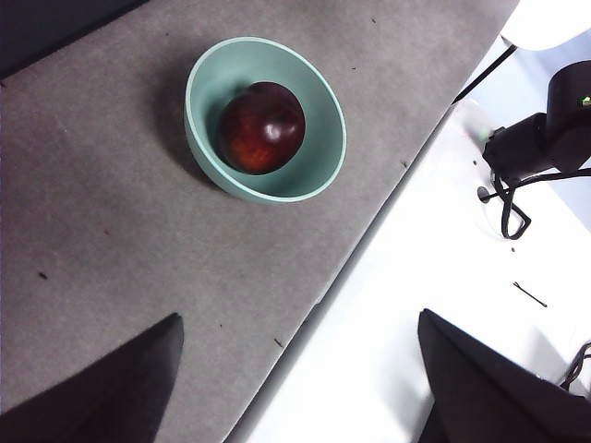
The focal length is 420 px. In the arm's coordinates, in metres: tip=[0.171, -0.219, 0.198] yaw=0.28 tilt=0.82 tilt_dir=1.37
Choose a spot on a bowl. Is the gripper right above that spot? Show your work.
Bowl: pixel (205, 111)
Going straight down, the gripper lands at: (184, 352)
Gap right in the image ≈ -0.003 m
Gap up in the image ≈ 0.170 m
Image right, in the arm's axes = (cos(yaw), sin(yaw)) = (cos(0.28), sin(0.28)) = (0.961, 0.276)
Image up, in the arm's axes = (-sin(yaw), cos(yaw)) = (-0.276, 0.961)
Move = gap right · image right + gap up · image up = -0.003 · (0.961, 0.276) + 0.170 · (-0.276, 0.961) = (-0.050, 0.163) m
New position = tip + move = (0.171, -0.219) + (-0.050, 0.163) = (0.121, -0.056) m
Distance to move = √((-0.050)² + 0.163²) = 0.170 m
Lined up (within 0.02 m)? 0.170 ≥ 0.02, so no
